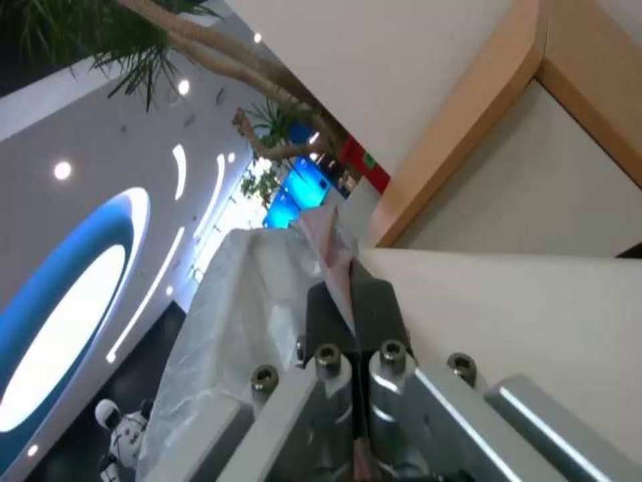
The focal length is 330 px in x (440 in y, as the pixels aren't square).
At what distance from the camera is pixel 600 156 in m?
0.276

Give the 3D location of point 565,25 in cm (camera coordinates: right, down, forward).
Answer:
(24.7, -16.6, 32.5)

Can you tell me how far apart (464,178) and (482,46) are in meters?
0.354

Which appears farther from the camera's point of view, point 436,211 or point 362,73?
point 362,73

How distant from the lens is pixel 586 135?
0.895 ft

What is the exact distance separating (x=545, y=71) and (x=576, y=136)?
54mm

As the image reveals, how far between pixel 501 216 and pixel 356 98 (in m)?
0.478

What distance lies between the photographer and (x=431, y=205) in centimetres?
37.0

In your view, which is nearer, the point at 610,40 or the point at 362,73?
the point at 610,40

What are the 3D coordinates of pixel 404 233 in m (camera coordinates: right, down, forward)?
(0.103, -0.010, 0.403)

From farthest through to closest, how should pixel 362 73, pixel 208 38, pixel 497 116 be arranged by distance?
pixel 208 38 > pixel 362 73 > pixel 497 116

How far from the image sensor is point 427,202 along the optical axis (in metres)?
0.369

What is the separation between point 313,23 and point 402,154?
0.967ft

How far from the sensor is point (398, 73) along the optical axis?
67.6cm

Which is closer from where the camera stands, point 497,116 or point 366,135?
point 497,116

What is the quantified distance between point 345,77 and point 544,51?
0.522 meters

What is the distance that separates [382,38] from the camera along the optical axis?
2.158 feet

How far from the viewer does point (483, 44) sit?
0.579 meters

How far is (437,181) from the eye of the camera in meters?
0.342

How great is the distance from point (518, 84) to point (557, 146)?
0.204 ft

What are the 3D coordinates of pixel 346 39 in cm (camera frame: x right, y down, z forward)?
(5.5, -32.9, 69.6)

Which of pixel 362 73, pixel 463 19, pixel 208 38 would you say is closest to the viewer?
pixel 463 19

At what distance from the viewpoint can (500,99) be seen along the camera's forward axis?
0.902 ft
